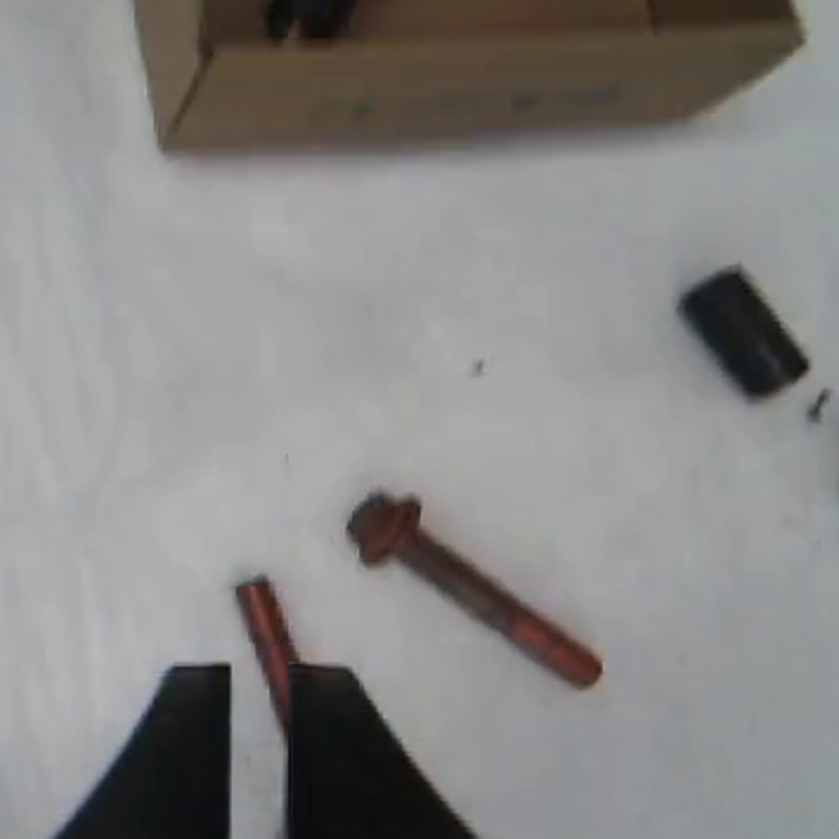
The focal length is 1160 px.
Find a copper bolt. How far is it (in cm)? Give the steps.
Position in the image: (384, 525)
Endpoints: (355, 511), (588, 647)
Apparent size = √((588 - 355)² + (647 - 511)²) = 270 px
True size ≈ 7.0 cm
Distance = focal length · true size / apparent size = 1160 · 7.0 / 270 = 30.1 cm
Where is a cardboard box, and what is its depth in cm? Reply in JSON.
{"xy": [558, 1], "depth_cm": 34.5}
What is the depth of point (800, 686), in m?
0.324
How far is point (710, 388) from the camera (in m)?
0.336
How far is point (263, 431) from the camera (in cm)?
29.6
